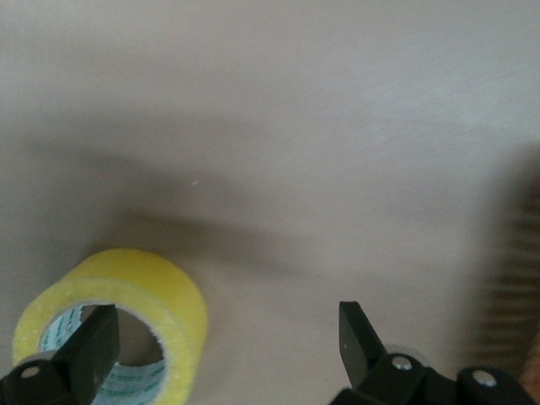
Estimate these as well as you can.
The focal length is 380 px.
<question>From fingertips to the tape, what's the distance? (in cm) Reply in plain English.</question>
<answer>From the end effector fingertips to the tape it is 8 cm.</answer>
